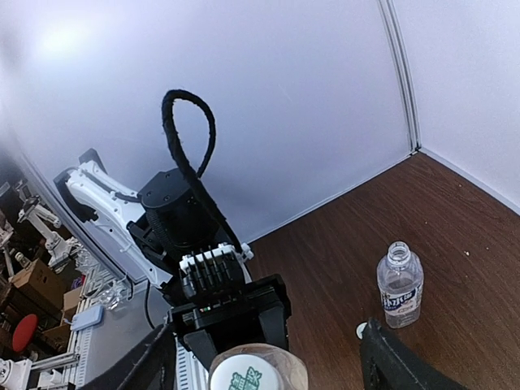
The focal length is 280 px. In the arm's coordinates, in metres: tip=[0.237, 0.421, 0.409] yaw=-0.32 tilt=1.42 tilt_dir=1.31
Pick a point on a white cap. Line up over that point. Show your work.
White cap: at (239, 370)
Going straight down, the gripper lands at: (299, 372)
Error right in the image ≈ -0.018 m
Error up in the image ≈ -0.005 m
Image right, in the arm's axes = (cos(yaw), sin(yaw)) = (cos(-0.32), sin(-0.32)) = (0.949, -0.315)
Image up, in the arm's axes = (-sin(yaw), cos(yaw)) = (0.315, 0.949)
Move = error right × image right + error up × image up = -0.018 × (0.949, -0.315) + (-0.005) × (0.315, 0.949) = (-0.019, 0.001) m
Goal = tip + move = (0.237, 0.421) + (-0.019, 0.001) = (0.218, 0.422) m
Length of the move = √((-0.019)² + 0.001²) = 0.019 m
Lined up already (within 0.02 m)? 0.019 < 0.02, so yes
